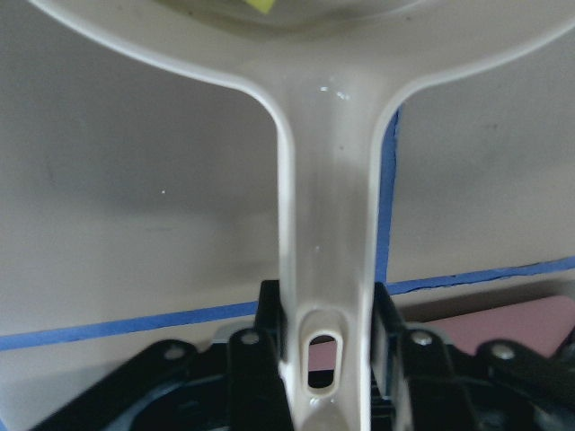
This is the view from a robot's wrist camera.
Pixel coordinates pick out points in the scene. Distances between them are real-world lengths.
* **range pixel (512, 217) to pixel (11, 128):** 0.250 m
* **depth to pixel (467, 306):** 0.255 m
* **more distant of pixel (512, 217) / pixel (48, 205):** pixel (512, 217)
